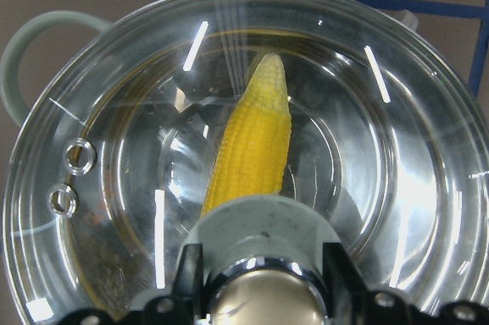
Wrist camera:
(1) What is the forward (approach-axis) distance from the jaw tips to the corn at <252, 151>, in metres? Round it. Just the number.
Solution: 0.08
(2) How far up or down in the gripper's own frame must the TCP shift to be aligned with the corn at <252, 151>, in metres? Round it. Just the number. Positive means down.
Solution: -0.03
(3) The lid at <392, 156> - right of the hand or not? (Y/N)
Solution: Y
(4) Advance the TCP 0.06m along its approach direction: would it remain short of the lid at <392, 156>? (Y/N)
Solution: Y
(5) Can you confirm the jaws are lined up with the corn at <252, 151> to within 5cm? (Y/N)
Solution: Y
